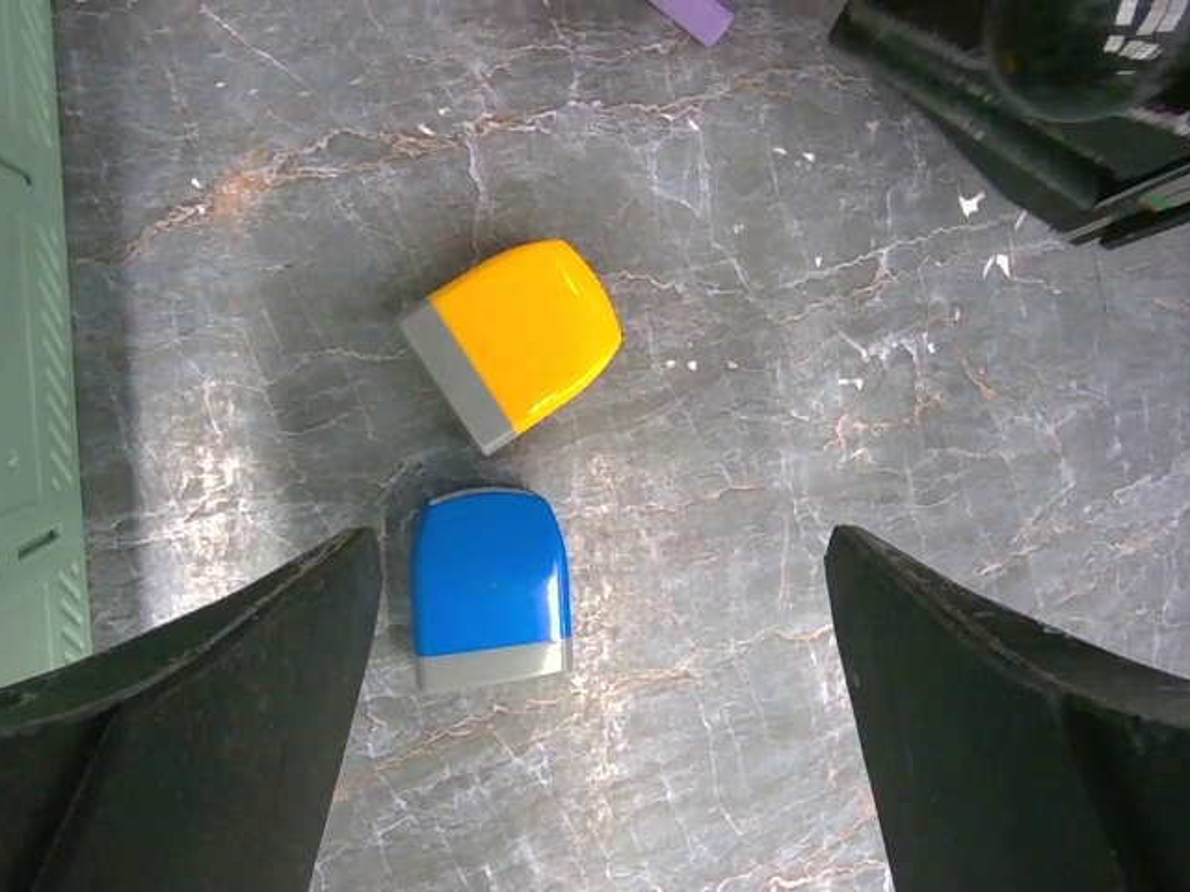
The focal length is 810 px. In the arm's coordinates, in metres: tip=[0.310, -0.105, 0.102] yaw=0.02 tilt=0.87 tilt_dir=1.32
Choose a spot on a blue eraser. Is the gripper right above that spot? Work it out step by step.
Blue eraser: pixel (488, 586)
Where the gripper would land: (525, 504)
Offset right in the image ≈ -0.011 m
Offset up in the image ≈ -0.021 m
Image right, in the arm's axes = (cos(yaw), sin(yaw)) = (cos(0.02), sin(0.02)) = (1.000, 0.020)
Image up, in the arm's axes = (-sin(yaw), cos(yaw)) = (-0.020, 1.000)
Move = offset right × image right + offset up × image up = -0.011 × (1.000, 0.020) + (-0.021) × (-0.020, 1.000) = (-0.011, -0.021) m
New position = tip + move = (0.310, -0.105) + (-0.011, -0.021) = (0.299, -0.126) m
Length of the move = √((-0.011)² + (-0.021)²) = 0.024 m
Lined up (within 0.02 m)? 0.024 ≥ 0.02, so no
